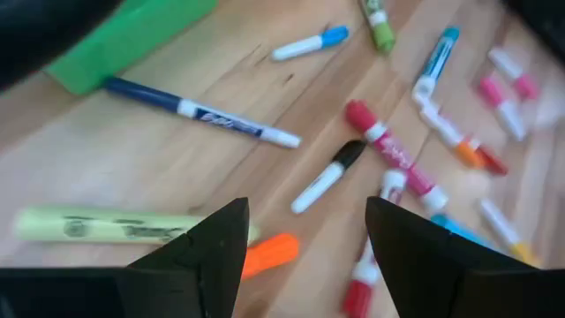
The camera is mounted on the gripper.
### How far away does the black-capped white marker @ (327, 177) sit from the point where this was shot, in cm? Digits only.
21.8

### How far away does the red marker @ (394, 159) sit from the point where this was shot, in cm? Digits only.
24.4

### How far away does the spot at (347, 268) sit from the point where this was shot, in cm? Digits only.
21.2

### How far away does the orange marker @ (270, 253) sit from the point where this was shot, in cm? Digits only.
18.1

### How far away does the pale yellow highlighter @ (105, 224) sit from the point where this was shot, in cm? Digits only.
14.9

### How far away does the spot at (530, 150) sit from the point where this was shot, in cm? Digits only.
35.1

